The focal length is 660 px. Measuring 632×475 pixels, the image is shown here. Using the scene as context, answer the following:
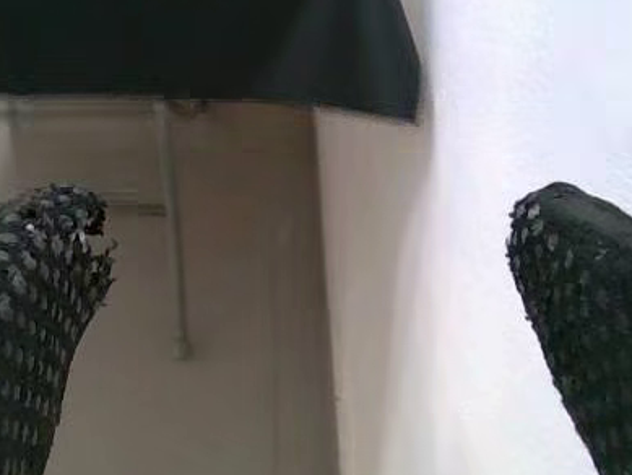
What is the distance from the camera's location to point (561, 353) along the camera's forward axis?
0.09m

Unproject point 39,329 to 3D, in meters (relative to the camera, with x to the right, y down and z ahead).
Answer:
(-0.032, 0.011, 0.074)

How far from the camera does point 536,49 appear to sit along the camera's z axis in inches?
9.36

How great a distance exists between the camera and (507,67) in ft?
0.87

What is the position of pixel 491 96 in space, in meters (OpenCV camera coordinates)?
(0.075, -0.061, 0.288)

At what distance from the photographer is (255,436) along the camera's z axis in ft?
2.87

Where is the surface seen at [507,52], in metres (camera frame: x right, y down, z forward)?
(0.076, -0.073, 0.264)

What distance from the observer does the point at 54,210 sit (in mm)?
84

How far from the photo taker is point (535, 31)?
238mm

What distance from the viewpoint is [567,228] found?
9.0 centimetres

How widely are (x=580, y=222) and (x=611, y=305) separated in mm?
14

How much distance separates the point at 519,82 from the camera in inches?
10.09

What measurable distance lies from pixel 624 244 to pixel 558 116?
0.16 metres

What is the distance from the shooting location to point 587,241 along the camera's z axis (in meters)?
0.09

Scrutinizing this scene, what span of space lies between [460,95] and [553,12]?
0.356 ft
